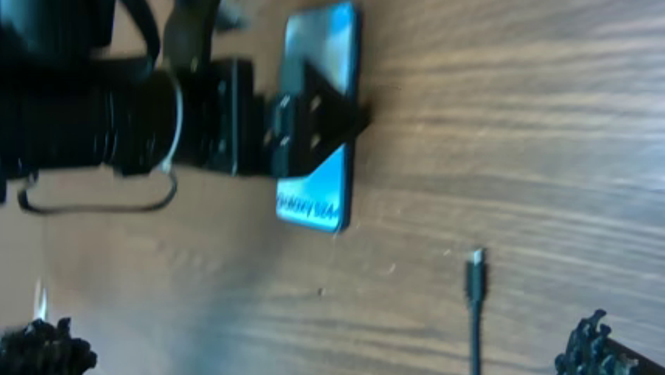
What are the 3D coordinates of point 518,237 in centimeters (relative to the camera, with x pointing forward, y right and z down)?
(26.8, 9.8, 2.6)

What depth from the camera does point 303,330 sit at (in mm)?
394

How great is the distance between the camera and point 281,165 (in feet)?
0.923

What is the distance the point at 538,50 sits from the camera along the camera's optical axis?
0.258 metres

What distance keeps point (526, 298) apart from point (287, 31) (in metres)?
0.259

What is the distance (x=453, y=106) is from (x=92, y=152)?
198 mm

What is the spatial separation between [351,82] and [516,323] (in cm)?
18.3

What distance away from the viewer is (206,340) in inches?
19.61

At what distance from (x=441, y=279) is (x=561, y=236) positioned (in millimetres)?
77

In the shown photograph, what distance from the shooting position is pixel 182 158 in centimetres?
28.1

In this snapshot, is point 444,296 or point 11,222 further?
point 11,222

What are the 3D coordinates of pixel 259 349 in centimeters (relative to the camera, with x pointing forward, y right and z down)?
(43.5, -6.3, 13.9)

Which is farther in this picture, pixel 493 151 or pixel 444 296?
pixel 444 296

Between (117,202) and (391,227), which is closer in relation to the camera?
(391,227)

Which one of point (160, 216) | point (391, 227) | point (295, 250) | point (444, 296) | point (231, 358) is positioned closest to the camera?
point (444, 296)

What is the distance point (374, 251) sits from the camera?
1.116 ft

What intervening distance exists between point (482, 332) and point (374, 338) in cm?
8.3

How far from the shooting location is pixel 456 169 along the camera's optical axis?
0.294 metres

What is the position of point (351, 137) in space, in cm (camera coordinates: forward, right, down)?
(33.0, 1.2, -3.3)

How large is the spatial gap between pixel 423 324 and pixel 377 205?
0.081 m

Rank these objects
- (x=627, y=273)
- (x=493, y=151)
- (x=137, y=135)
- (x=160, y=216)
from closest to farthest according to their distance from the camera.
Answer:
(x=627, y=273) → (x=137, y=135) → (x=493, y=151) → (x=160, y=216)

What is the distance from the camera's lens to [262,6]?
16.79 inches

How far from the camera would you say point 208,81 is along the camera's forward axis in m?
0.279
